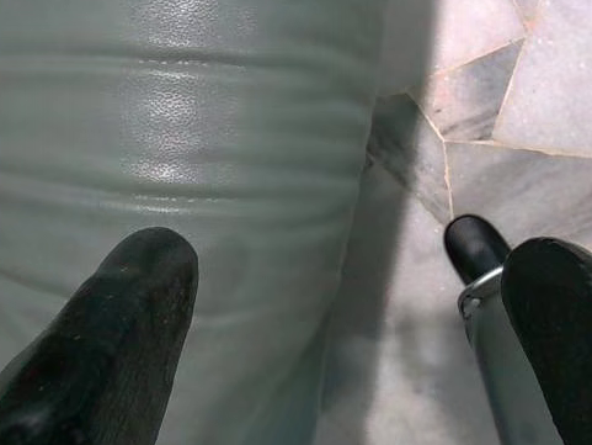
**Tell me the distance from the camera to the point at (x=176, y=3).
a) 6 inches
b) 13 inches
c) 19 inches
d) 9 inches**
d)

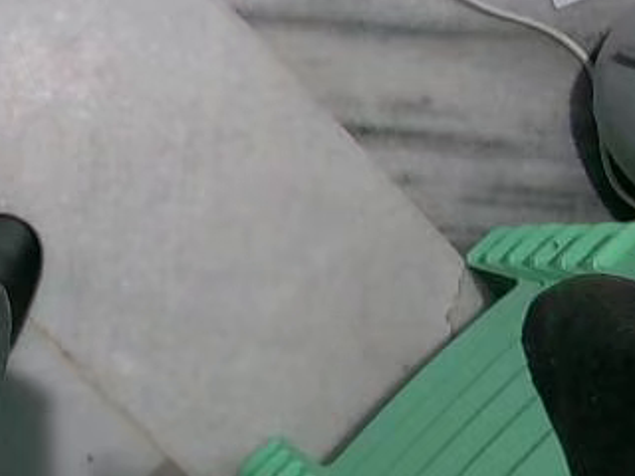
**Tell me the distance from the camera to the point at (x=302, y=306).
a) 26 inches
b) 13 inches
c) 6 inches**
a)

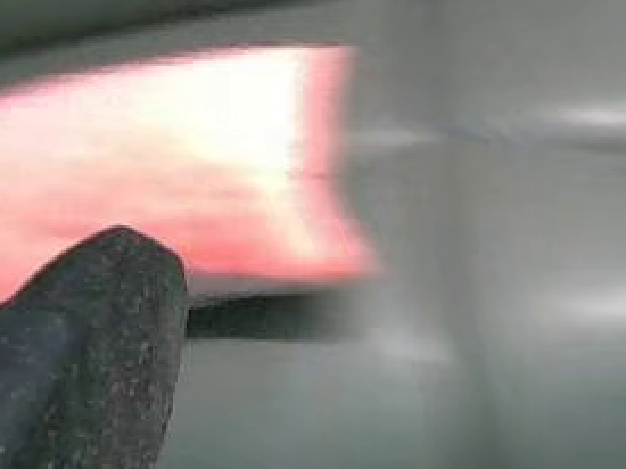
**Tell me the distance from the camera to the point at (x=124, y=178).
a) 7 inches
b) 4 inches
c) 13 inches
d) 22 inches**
d)

